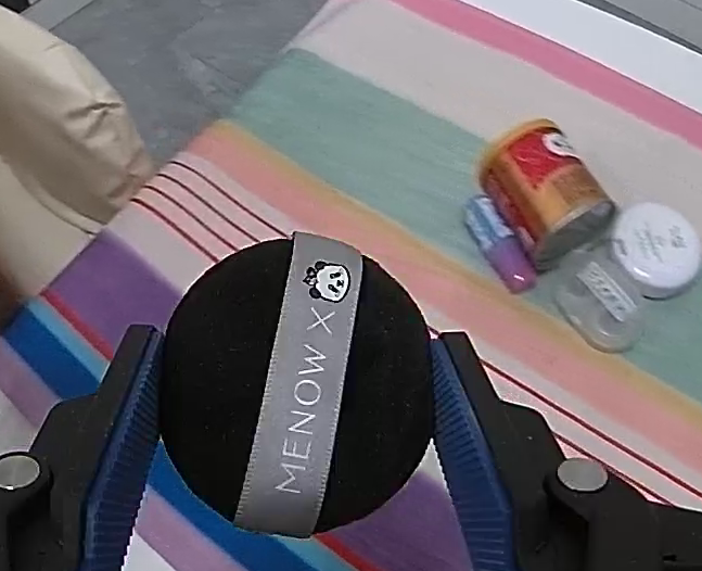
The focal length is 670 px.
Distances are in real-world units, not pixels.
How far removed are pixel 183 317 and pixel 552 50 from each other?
41.7 centimetres

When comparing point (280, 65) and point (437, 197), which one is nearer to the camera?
point (437, 197)

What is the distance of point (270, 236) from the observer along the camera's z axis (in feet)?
1.263

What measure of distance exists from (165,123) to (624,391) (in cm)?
92.6

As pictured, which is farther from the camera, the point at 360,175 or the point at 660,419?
the point at 360,175

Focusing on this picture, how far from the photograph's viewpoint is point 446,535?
0.980 ft

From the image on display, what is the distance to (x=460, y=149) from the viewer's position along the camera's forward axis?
40.9cm

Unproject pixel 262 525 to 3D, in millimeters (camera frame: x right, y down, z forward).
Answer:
(-14, 40, 104)

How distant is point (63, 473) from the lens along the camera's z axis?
0.257ft

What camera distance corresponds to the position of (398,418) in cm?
11.3

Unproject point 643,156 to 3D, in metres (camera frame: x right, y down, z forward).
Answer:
(0.191, -0.077, 0.399)

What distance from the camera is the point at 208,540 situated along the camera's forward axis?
0.300 m

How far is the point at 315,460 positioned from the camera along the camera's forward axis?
4.18 inches

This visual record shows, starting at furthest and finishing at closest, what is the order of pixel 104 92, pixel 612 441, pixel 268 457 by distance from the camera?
1. pixel 104 92
2. pixel 612 441
3. pixel 268 457

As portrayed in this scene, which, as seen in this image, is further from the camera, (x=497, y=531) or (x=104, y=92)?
(x=104, y=92)

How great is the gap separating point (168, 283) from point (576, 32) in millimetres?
346

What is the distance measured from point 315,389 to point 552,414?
0.245 m

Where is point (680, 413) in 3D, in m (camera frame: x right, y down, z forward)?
(0.173, 0.072, 0.318)

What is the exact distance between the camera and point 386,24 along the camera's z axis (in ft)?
1.540

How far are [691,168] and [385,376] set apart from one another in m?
0.364

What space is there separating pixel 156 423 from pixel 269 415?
2.0cm

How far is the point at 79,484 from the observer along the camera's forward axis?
76 mm

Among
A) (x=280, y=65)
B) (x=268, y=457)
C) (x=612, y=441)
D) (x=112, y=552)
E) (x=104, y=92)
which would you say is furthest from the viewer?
(x=280, y=65)
